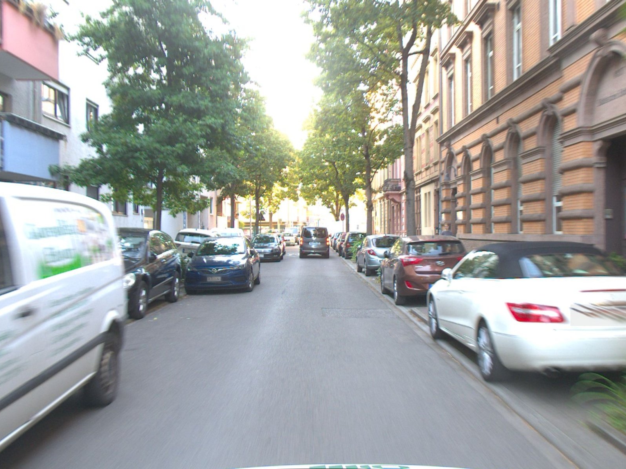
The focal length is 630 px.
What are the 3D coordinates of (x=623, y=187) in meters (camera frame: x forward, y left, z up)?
(14.70, -7.29, 1.05)

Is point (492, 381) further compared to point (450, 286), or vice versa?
point (450, 286)

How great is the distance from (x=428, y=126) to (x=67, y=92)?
68.6 feet

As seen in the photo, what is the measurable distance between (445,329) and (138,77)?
42.3 ft

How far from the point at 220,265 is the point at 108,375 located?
10.8 meters

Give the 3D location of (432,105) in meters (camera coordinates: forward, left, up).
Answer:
(35.04, -6.64, 6.85)

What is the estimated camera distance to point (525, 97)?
19.6 m

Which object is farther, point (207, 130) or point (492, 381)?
point (207, 130)

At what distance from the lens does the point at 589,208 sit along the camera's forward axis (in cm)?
1475

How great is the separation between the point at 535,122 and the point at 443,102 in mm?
13867

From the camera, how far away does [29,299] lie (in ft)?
13.5

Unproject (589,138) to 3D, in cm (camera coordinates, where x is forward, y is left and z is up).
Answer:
(1484, -655, 216)

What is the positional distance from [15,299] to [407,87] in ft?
56.5

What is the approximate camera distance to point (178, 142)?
54.8 ft

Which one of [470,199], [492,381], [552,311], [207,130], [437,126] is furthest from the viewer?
[437,126]

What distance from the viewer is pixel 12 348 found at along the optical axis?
3791 millimetres

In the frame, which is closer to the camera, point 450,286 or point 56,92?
point 450,286

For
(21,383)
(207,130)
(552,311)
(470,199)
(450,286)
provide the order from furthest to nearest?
(470,199)
(207,130)
(450,286)
(552,311)
(21,383)

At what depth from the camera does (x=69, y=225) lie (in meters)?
5.04

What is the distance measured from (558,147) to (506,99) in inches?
151

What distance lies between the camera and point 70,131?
71.3 feet

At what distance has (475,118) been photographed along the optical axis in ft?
82.5

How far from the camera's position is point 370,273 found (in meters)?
23.4
